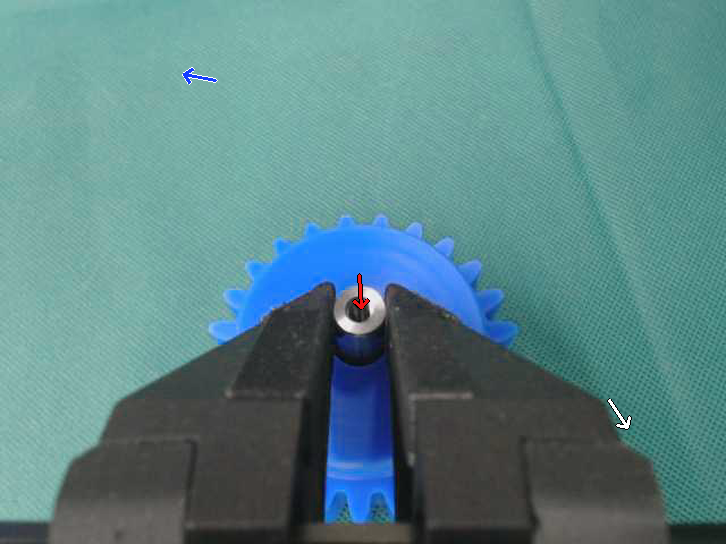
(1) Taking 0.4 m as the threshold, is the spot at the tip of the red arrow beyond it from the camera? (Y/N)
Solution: N
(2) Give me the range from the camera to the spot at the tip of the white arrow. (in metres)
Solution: It's 0.203 m away.
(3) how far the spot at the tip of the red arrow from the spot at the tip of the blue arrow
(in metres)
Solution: I'd say 0.134 m.
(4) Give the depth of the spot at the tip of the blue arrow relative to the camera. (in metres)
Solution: The camera is 0.254 m from the spot at the tip of the blue arrow.
